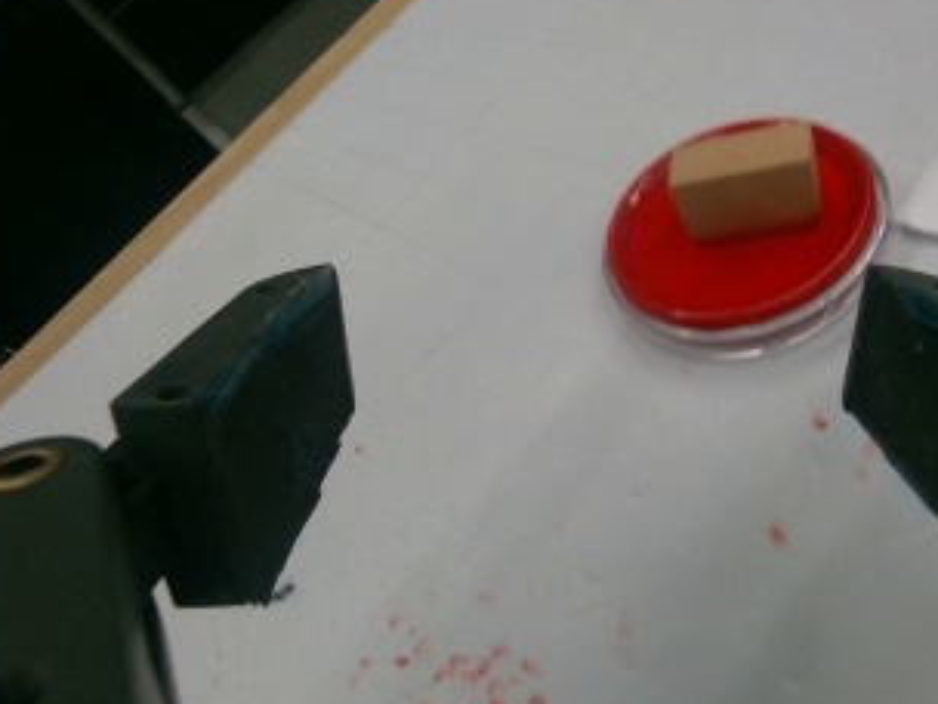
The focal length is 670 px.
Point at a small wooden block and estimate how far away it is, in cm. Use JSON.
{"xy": [745, 174], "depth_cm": 16.6}
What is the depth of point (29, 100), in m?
1.327
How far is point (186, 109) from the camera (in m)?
1.463
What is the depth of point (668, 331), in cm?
18.1
